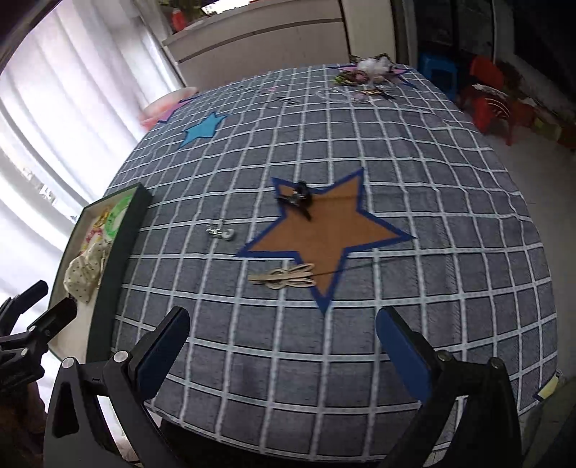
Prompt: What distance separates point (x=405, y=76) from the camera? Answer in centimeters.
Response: about 36.1 centimeters

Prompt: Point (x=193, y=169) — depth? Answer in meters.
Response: about 0.311 meters

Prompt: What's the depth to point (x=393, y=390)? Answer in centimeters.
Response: about 12.4 centimeters

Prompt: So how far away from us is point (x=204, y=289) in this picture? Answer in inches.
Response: about 8.0 inches

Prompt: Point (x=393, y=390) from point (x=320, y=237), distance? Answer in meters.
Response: about 0.148 meters

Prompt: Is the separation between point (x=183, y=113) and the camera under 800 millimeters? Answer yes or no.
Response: yes

